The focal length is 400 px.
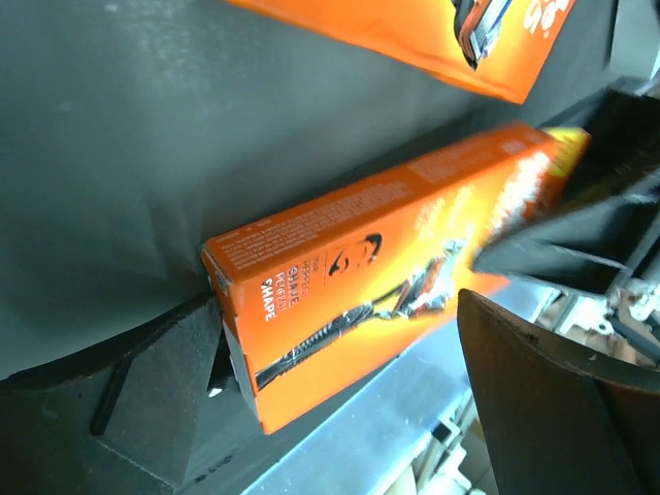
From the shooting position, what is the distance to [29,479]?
6.3 cm

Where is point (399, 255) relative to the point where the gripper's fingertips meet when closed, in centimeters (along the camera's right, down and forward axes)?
(2.6, -1.6, 2.2)

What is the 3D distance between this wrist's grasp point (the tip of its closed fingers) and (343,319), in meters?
0.03

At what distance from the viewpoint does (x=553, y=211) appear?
221 millimetres

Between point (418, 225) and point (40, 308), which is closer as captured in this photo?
point (40, 308)

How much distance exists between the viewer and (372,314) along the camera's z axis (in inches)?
7.33

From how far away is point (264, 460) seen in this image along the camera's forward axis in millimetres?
252

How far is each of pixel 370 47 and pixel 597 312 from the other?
1.47 m

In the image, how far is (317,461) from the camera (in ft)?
1.07

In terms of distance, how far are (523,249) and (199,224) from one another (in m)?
0.18

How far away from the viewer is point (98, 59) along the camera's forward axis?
87 millimetres

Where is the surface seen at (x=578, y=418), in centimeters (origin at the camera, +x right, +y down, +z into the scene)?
(4.4, 3.1, 7.2)

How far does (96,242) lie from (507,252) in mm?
199

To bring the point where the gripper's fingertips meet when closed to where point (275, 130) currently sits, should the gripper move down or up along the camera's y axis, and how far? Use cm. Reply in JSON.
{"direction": "up", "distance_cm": 5.7}

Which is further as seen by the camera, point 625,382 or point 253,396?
point 253,396

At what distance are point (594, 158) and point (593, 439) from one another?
8.13 inches

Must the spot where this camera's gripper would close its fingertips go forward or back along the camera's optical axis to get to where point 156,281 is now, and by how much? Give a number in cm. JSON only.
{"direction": "back", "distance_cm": 2.0}

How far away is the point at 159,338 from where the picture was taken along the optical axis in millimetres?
99

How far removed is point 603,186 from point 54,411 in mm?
241

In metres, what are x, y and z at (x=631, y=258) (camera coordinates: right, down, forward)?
(0.158, 0.005, 0.212)

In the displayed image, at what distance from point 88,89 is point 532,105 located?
0.907 ft

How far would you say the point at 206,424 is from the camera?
189 millimetres

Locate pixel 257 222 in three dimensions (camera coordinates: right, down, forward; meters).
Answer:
(-0.027, -0.009, 0.141)

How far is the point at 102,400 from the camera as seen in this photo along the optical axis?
7.6 cm

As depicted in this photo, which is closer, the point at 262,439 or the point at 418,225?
the point at 418,225

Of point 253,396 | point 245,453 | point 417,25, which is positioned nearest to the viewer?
point 417,25

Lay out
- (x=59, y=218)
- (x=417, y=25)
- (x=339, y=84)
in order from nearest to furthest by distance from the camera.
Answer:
(x=59, y=218) → (x=417, y=25) → (x=339, y=84)
